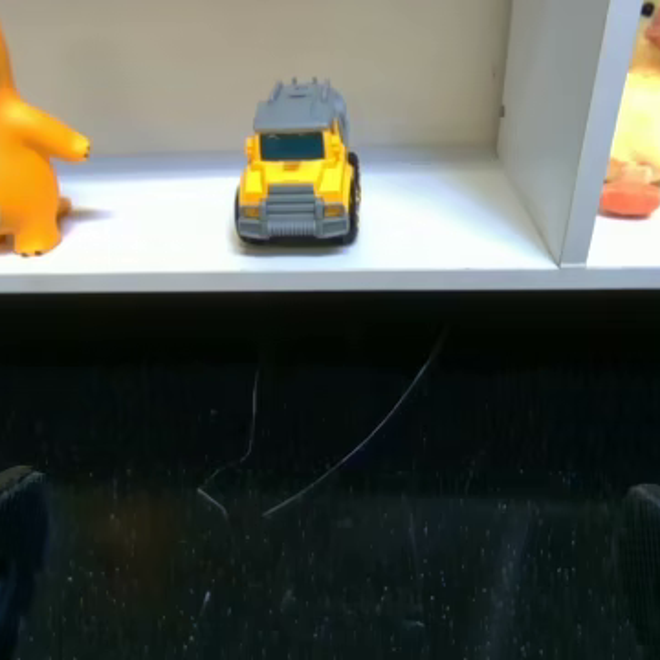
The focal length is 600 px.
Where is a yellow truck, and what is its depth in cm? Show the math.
Pixel: (299, 193)
Edge pixels: (297, 240), (300, 82)
Size in pixels = sqrt((300 - 297)^2 + (240 - 82)^2) = 158 px
Physical size: about 8.1 cm
Depth = focal length * physical size / size in pixels = 600 * 8.1 / 158 = 30.8 cm
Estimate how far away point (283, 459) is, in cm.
31.6
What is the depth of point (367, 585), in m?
0.252
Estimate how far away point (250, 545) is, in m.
0.273
